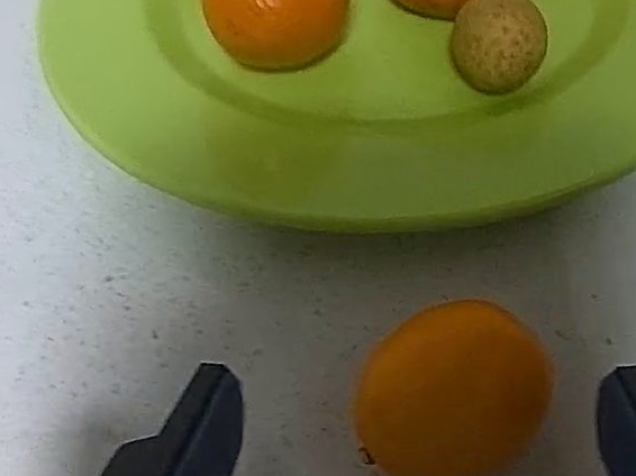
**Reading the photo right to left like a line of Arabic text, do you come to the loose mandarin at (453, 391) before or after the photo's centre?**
before

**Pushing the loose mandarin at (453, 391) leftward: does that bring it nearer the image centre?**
yes

